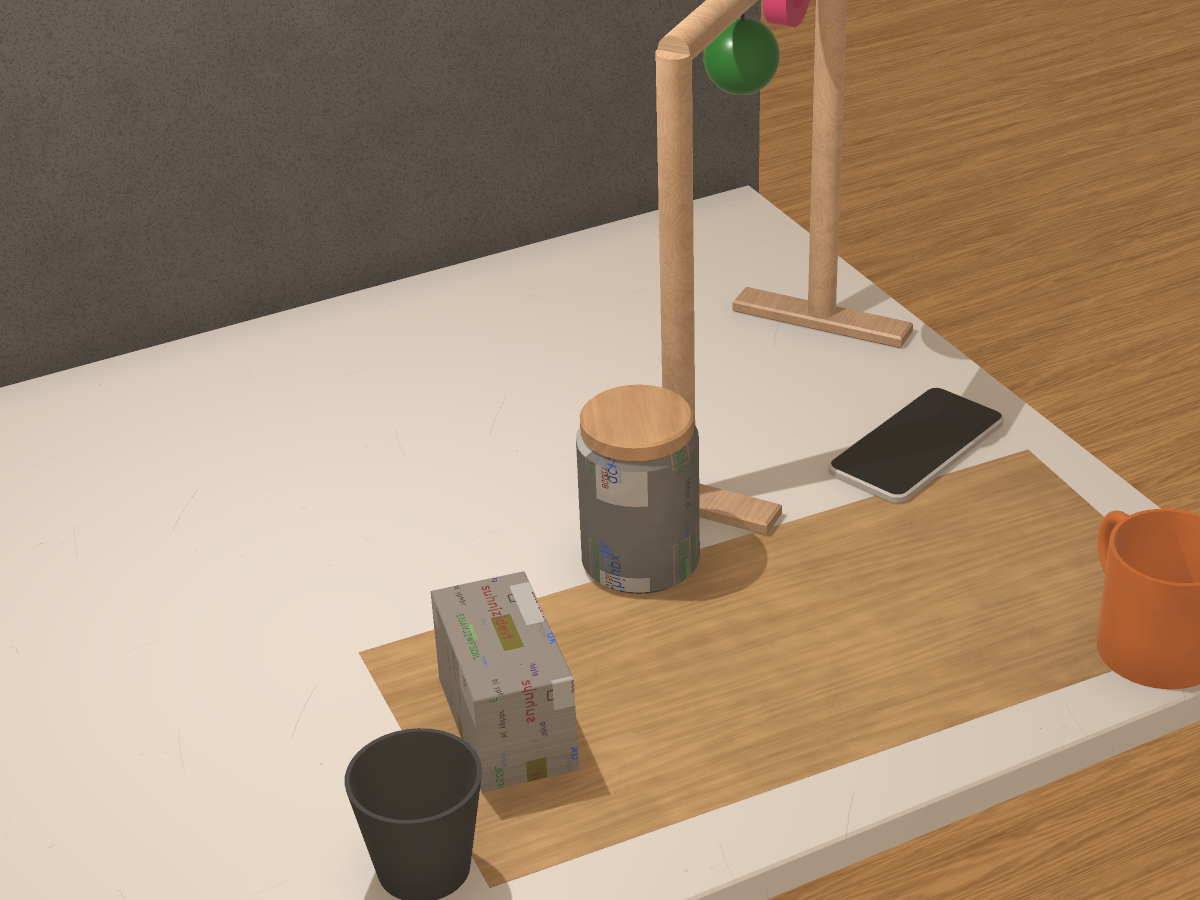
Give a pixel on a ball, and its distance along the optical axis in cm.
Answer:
(742, 57), 151.0 cm

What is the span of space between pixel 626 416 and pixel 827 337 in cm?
39.1

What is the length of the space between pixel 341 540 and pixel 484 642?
27.1 centimetres

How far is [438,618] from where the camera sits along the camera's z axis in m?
1.41

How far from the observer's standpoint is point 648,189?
2.02 metres

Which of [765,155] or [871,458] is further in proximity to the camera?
[765,155]

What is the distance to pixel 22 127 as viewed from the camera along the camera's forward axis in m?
1.70

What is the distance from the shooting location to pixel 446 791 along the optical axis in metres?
1.32

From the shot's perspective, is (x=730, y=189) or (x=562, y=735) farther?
(x=730, y=189)

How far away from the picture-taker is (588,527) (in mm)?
1524

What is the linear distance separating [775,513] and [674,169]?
0.970ft

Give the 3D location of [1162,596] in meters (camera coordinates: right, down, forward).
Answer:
(0.376, 0.098, 1.391)

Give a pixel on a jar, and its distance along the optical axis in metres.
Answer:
[638, 488], 1.479 metres

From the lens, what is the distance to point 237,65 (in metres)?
1.76

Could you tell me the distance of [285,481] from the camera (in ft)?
5.50

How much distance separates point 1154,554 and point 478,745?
1.648 ft

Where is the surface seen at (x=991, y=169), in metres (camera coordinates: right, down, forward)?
(0.715, -0.512, 3.796)

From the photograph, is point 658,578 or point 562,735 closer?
point 562,735

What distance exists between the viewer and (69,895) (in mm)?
1308
